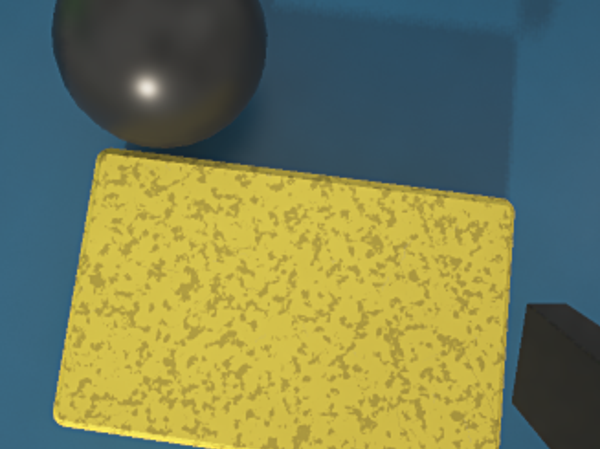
Q1. Distance from camera: which is greater, the sponge at pixel (x=290, y=317) or the ball at pixel (x=158, y=35)?
A1. The sponge

Q2. How far is the surface at (x=325, y=8) from me, looking through this camera? Round it.
A2. 15 centimeters

Q3. Using depth, how far is the surface at (x=217, y=39) from the sponge at pixel (x=290, y=317)? Round it.
A3. 7 centimeters

Q4. The surface at (x=217, y=39) — depth? Round it.
A4. 10 centimeters

Q5. camera to the surface at (x=577, y=77) distance pls
Round it.
A5. 16 centimeters

